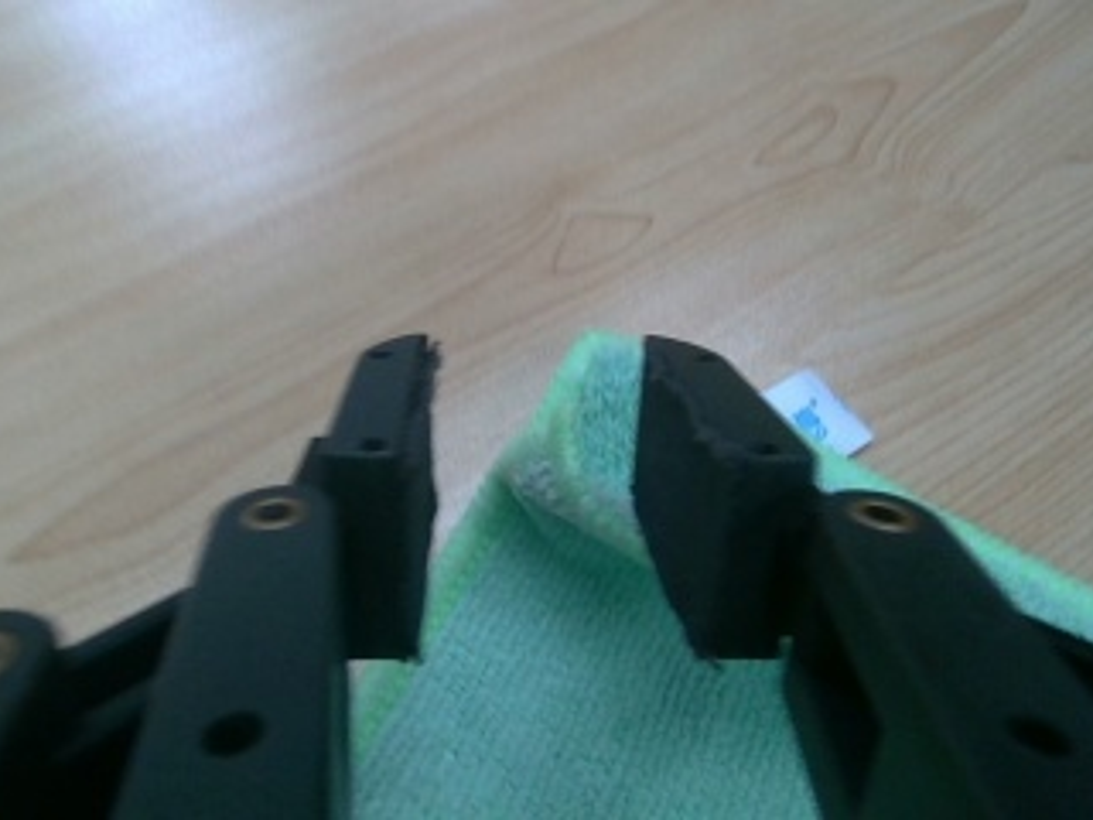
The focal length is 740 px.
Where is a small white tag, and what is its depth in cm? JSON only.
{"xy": [804, 401], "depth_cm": 16.0}
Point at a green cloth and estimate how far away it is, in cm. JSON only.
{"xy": [561, 715], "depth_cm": 12.7}
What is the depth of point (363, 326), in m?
0.165
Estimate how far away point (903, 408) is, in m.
0.163
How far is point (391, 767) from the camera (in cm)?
12.2
